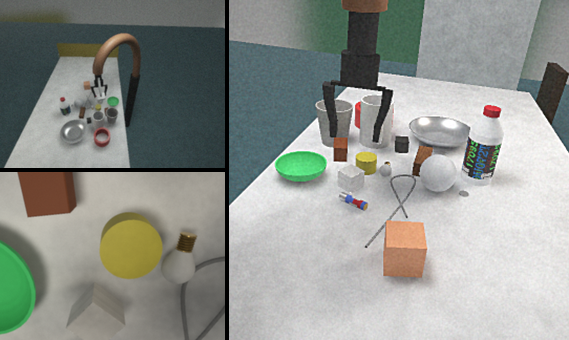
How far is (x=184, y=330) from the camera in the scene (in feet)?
0.665

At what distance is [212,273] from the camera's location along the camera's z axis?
0.186m

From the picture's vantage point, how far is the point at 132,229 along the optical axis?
0.142m

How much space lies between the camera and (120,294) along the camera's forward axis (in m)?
0.192

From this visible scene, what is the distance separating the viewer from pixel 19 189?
0.160 m

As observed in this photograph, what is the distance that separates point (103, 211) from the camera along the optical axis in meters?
0.167

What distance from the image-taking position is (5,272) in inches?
7.01

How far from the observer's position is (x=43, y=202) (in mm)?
132

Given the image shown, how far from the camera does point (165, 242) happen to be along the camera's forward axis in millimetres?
176
